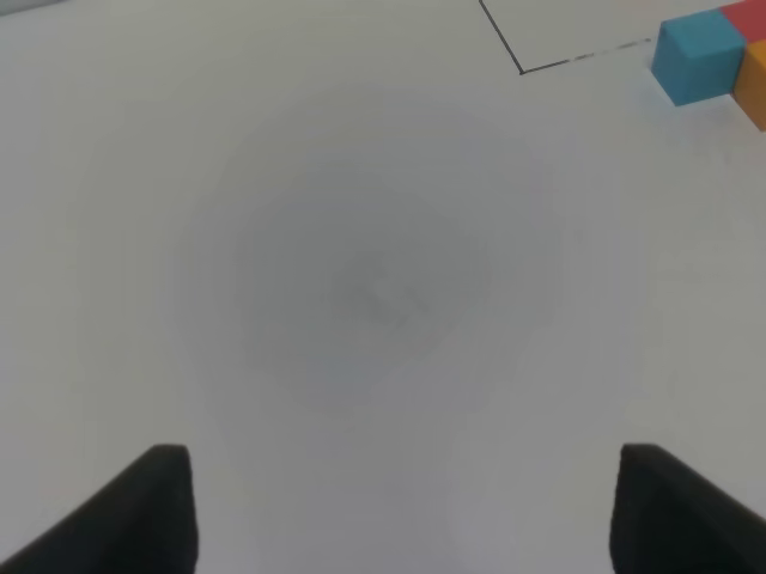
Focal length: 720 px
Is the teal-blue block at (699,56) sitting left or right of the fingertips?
right
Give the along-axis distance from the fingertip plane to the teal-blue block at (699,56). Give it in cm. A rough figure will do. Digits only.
34
